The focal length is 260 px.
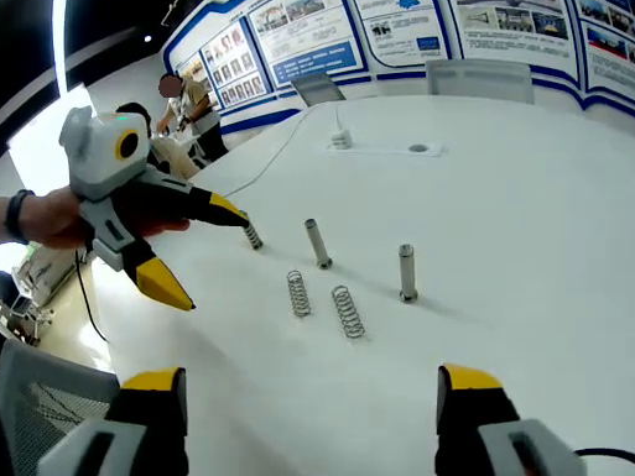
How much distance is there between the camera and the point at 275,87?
263.5 centimetres

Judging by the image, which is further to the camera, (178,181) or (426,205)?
(426,205)

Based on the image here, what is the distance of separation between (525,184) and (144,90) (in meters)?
5.15

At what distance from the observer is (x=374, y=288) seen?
23.9cm

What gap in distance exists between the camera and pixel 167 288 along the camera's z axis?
159 mm

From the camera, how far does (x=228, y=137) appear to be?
12.393ft

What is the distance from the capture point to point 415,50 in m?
1.56

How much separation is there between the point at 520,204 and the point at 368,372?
282 mm

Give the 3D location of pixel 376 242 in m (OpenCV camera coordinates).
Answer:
(0.067, 0.005, 0.288)

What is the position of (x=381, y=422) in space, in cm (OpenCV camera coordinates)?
(4.5, 12.5, 14.2)

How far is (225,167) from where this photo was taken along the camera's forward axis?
72.7cm

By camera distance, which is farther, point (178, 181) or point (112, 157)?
point (178, 181)

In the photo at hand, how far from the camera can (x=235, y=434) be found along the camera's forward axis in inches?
6.13

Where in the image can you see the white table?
(556, 189)

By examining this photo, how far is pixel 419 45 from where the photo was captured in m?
1.51

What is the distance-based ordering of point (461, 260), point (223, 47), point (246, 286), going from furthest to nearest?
1. point (223, 47)
2. point (246, 286)
3. point (461, 260)

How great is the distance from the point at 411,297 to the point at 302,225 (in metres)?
0.19

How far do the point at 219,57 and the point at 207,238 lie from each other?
352.0 cm
